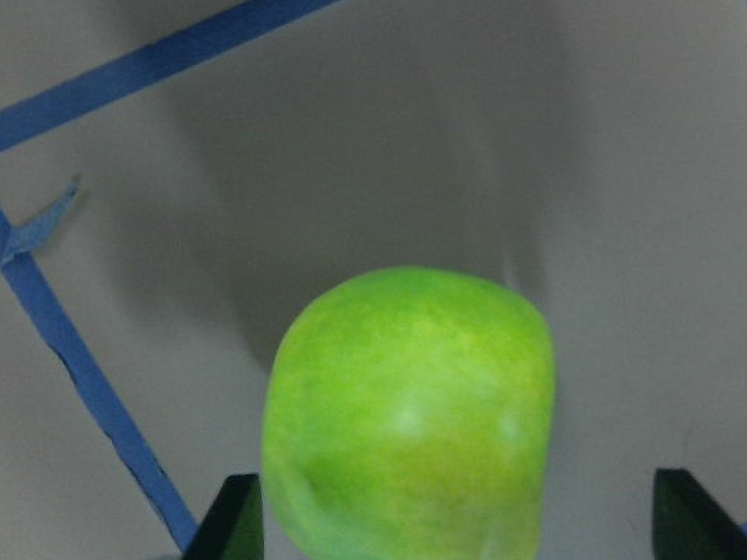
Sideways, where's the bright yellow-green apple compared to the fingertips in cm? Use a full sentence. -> Compared with the fingertips, the bright yellow-green apple sits off to the side by 1.1 centimetres left.
